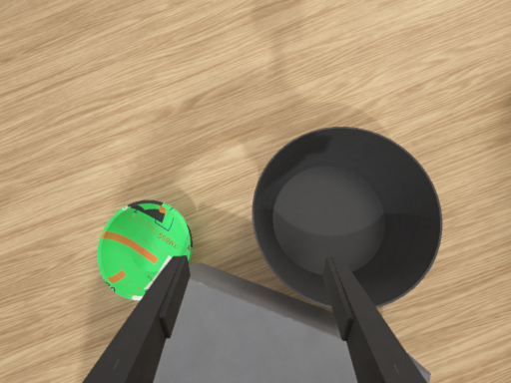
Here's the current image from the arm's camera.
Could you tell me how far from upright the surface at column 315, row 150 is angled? 14°
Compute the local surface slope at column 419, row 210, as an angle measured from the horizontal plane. 83°
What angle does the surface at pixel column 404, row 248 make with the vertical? 14°
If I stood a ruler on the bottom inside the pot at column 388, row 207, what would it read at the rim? 6 cm
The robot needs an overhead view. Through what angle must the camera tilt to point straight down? 13°
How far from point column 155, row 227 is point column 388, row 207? 25 cm
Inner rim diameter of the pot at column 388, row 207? 15 cm
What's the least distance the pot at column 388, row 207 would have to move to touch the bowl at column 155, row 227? 7 cm
